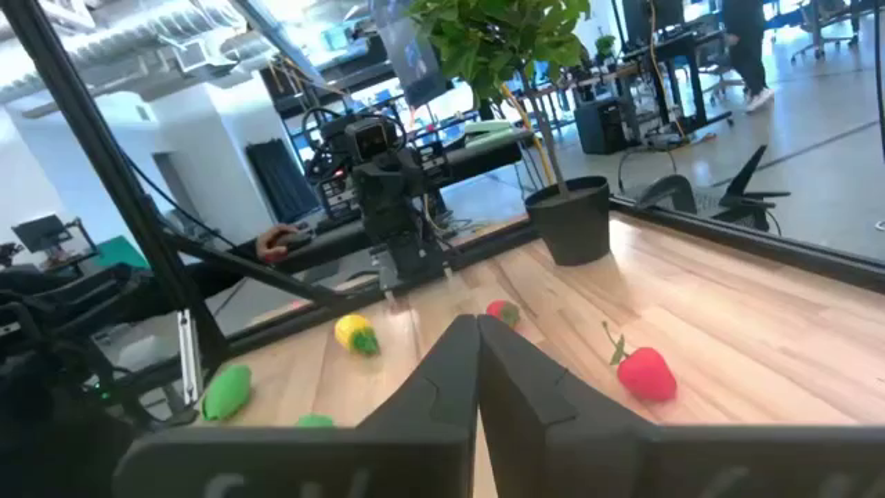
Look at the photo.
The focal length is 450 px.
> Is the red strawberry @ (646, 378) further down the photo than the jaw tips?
Yes.
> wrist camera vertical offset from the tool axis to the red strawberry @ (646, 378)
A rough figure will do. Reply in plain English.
In gripper coordinates, the vertical delta from the gripper's pointing axis to the red strawberry @ (646, 378) is 16 centimeters down.
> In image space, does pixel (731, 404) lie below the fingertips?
Yes.
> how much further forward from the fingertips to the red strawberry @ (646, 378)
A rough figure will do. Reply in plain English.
The axial distance from the jaws to the red strawberry @ (646, 378) is 19 centimeters.
